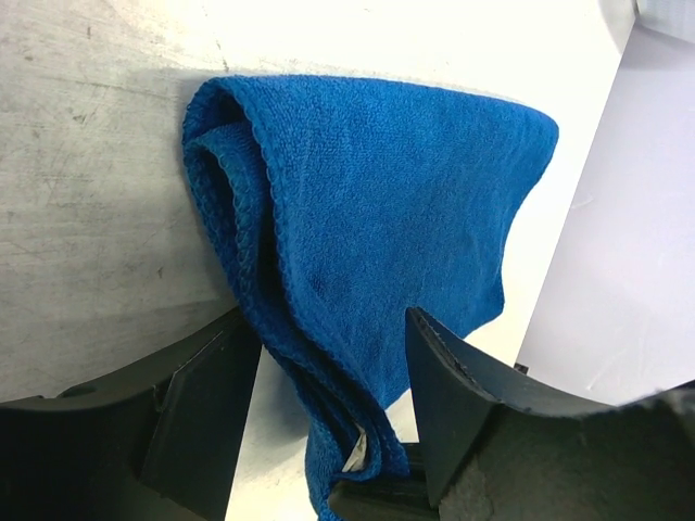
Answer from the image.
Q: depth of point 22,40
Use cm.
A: 7.9 centimeters
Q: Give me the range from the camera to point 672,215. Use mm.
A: 569 millimeters
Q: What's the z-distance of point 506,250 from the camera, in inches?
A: 15.5 inches
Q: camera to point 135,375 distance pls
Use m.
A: 0.083 meters
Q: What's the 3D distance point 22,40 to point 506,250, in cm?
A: 37.8 centimeters
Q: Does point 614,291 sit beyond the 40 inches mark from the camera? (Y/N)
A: N
